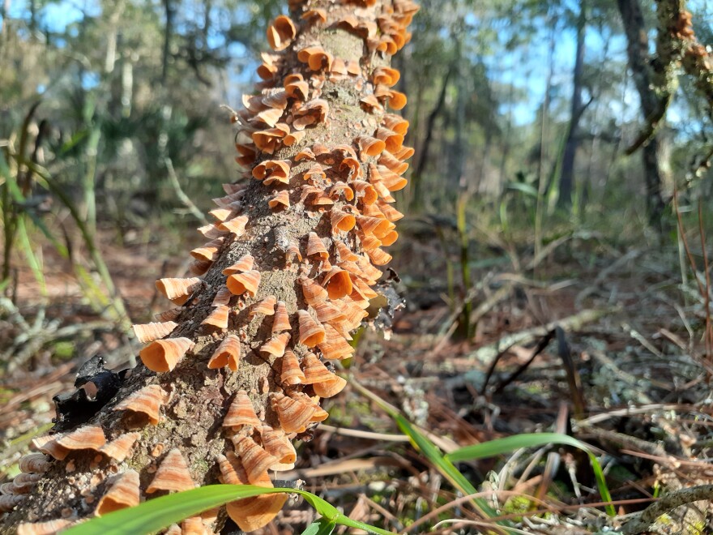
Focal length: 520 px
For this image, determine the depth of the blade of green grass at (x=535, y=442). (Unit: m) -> about 0.233 metres
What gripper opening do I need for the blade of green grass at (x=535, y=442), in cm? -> about 0.6 centimetres
